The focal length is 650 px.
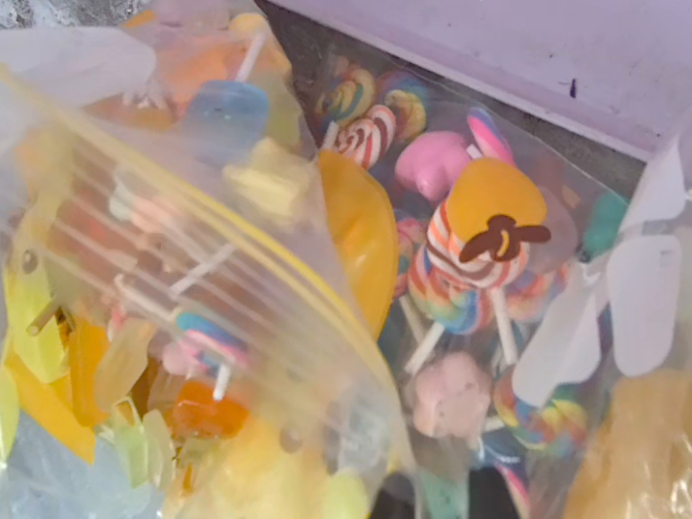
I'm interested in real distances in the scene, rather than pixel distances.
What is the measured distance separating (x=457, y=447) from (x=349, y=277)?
5.4 cm

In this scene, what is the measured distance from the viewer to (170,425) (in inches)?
7.87

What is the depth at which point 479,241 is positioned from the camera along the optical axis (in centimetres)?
16.2

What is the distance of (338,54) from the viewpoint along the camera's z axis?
0.236 meters

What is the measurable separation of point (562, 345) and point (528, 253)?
0.026 metres

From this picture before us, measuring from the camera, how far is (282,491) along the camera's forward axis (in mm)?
189

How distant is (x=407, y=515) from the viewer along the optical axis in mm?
90

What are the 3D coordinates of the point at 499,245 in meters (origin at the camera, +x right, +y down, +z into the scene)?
(0.038, -0.004, 0.159)

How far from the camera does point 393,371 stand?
0.628 feet

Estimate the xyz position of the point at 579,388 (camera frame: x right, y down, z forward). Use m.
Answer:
(0.050, 0.025, 0.139)

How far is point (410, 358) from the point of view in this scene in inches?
7.48

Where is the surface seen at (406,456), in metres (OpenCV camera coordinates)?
(0.017, 0.045, 0.175)

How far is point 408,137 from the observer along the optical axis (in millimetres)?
201

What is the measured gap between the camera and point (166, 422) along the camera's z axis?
0.200 m

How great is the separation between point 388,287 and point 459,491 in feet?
0.180

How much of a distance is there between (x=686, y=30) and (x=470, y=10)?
7.0 centimetres
